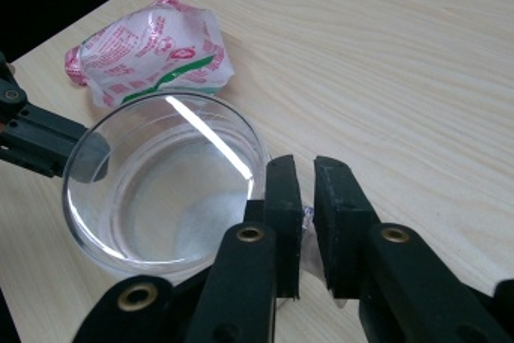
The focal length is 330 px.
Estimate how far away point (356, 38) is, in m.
0.307
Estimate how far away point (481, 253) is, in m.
0.189
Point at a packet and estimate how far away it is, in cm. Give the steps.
Position in the image: (155, 51)
Opposite edges: (94, 98), (218, 25)
Size in pixels = √((218 - 94)² + (98 - 25)²) = 144 px
Actual size ≈ 11.5 cm
Depth = focal length × actual size / size in pixels = 330 × 11.5 / 144 = 26.4 cm
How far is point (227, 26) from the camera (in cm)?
35.7
